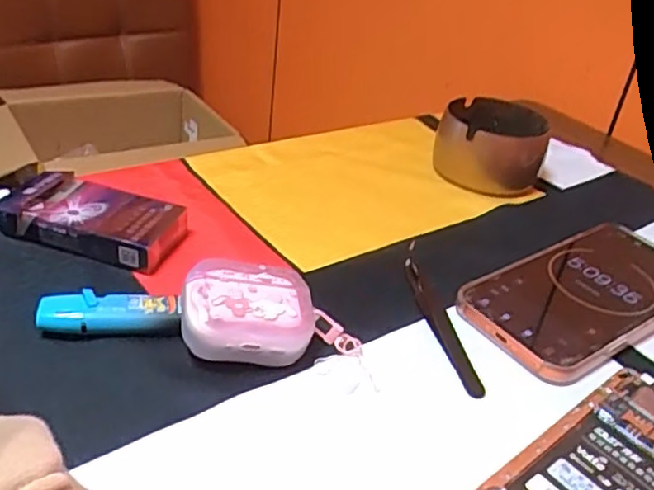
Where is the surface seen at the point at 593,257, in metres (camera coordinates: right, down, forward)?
(0.174, 0.008, 0.433)

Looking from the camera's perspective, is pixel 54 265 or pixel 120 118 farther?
pixel 120 118

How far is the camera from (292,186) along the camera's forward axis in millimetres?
494

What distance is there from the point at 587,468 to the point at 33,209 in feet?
1.076

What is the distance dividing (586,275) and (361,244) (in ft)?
0.471

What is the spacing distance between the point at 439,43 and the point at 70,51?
0.920 m

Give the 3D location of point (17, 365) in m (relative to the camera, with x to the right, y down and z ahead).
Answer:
(-0.148, 0.058, 0.316)

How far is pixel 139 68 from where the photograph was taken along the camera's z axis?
52.28 inches

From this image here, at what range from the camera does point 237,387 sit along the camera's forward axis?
1.038 feet

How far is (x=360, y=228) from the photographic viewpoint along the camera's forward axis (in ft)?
1.495

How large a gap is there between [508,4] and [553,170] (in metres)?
1.268

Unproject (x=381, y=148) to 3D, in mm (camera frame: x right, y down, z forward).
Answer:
(47, -83, 563)

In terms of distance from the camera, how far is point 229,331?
313 millimetres

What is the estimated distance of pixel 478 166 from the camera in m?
0.510

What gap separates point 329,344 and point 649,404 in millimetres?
160

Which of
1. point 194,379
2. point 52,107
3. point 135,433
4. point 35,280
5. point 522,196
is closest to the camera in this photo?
point 135,433

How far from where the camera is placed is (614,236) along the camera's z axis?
1.496 ft

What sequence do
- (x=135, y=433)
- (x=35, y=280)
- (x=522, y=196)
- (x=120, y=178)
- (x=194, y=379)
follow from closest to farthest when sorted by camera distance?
(x=135, y=433), (x=194, y=379), (x=35, y=280), (x=120, y=178), (x=522, y=196)

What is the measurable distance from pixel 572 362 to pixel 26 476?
10.52 inches

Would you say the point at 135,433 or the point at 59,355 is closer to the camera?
the point at 135,433

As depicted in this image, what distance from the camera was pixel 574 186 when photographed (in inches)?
21.57

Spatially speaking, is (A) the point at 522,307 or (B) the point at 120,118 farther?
(B) the point at 120,118

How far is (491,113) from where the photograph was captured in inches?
22.35
